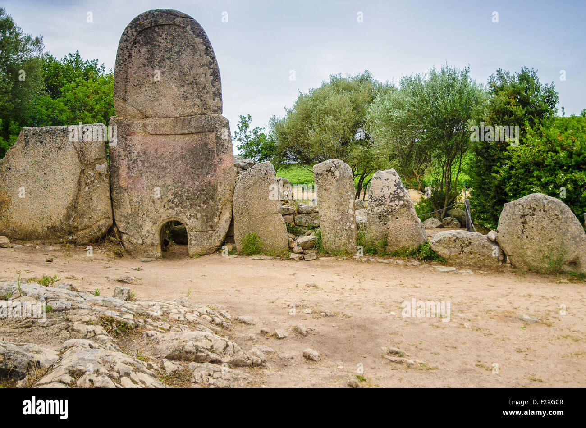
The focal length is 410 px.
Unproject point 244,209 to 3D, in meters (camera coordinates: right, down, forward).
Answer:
(-1.19, -0.12, 9.92)

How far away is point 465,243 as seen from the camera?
8641mm

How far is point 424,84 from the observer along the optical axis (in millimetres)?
15562

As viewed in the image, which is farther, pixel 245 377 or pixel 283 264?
pixel 283 264

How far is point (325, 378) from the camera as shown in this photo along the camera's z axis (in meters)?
3.60

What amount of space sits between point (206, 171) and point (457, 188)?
1064 cm

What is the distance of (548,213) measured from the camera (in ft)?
25.8

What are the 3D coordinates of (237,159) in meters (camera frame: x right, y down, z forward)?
(-1.83, -1.78, 13.35)

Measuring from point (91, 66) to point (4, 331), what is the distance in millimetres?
25847

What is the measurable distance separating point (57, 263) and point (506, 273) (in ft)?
29.0

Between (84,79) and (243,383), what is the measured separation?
2199 centimetres

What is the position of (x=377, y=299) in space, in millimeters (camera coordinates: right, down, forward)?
(1336, 1343, 6402)

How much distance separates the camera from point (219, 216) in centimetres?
1006

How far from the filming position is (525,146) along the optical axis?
10.4 meters

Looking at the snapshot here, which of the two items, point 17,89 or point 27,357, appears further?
point 17,89

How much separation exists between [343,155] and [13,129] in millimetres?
15146

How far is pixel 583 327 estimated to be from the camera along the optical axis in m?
5.21

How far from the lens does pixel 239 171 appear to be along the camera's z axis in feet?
39.4

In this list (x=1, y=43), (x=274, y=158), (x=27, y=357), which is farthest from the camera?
(x=274, y=158)

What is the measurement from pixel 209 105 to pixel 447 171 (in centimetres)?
926

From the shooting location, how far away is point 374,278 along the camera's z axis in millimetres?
8000

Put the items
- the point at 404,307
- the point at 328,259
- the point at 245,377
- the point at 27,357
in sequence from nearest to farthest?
1. the point at 27,357
2. the point at 245,377
3. the point at 404,307
4. the point at 328,259

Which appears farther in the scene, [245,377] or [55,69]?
[55,69]
